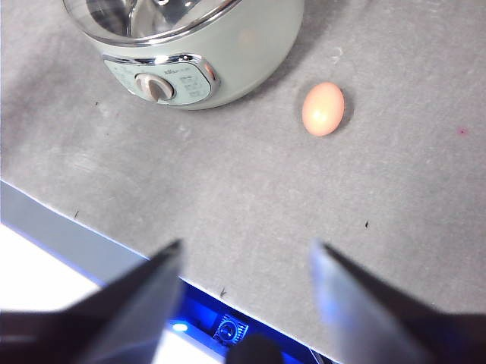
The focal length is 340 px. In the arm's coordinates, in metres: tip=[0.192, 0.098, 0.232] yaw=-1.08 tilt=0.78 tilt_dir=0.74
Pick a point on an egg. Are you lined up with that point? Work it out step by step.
Egg: at (323, 108)
Going straight down, the gripper lands at: (299, 289)
Error right in the picture ≈ 0.036 m
Error up in the picture ≈ 0.173 m
Picture right, in the arm's axes = (cos(yaw), sin(yaw)) = (cos(-1.08), sin(-1.08)) = (0.471, -0.882)
Picture up, in the arm's axes = (-sin(yaw), cos(yaw)) = (0.882, 0.471)
Move = error right × picture right + error up × picture up = 0.036 × (0.471, -0.882) + 0.173 × (0.882, 0.471) = (0.170, 0.050) m
New position = tip + move = (0.192, 0.098) + (0.170, 0.050) = (0.362, 0.148) m
Distance to move = √(0.170² + 0.050²) = 0.177 m
Lined up (within 0.02 m)? 0.177 ≥ 0.02, so no
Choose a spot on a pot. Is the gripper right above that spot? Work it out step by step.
Pot: at (243, 53)
Going straight down, the gripper lands at: (299, 289)
Error right in the picture ≈ -0.037 m
Error up in the picture ≈ 0.218 m
Picture right, in the arm's axes = (cos(yaw), sin(yaw)) = (cos(-1.08), sin(-1.08)) = (0.471, -0.882)
Picture up, in the arm's axes = (-sin(yaw), cos(yaw)) = (0.882, 0.471)
Move = error right × picture right + error up × picture up = -0.037 × (0.471, -0.882) + 0.218 × (0.882, 0.471) = (0.175, 0.135) m
New position = tip + move = (0.192, 0.098) + (0.175, 0.135) = (0.367, 0.233) m
Distance to move = √(0.175² + 0.135²) = 0.221 m
Lined up (within 0.02 m)? 0.221 ≥ 0.02, so no
